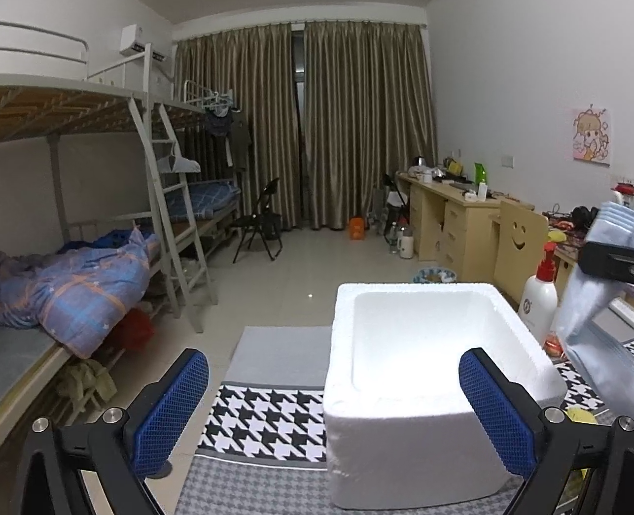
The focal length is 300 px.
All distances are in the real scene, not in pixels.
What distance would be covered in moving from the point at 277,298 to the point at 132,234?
1164 mm

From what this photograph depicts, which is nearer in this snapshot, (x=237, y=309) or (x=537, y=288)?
(x=537, y=288)

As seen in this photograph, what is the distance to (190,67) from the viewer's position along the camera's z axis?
320.4 cm

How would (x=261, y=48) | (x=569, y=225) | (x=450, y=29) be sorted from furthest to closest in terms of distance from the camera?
(x=261, y=48) → (x=450, y=29) → (x=569, y=225)

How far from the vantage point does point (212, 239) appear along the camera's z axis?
3146 mm

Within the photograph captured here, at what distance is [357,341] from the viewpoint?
29.1cm

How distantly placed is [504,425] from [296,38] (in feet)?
13.94

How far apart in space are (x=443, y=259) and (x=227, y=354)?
1.66 m

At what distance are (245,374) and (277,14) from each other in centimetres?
421.2

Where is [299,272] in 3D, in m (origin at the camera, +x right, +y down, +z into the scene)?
(-0.153, 0.134, 2.654)

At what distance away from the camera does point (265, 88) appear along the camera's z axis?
3.32 metres

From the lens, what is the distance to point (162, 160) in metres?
1.71

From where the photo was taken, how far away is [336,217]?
379.2cm

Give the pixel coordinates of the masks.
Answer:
(611, 372)

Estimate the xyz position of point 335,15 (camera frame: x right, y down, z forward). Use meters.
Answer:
(0.194, -3.110, 2.970)

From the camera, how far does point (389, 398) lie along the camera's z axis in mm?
169

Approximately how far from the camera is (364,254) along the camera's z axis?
2996mm

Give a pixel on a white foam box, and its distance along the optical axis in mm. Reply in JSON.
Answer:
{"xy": [429, 372], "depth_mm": 324}

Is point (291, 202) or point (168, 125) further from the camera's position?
point (291, 202)
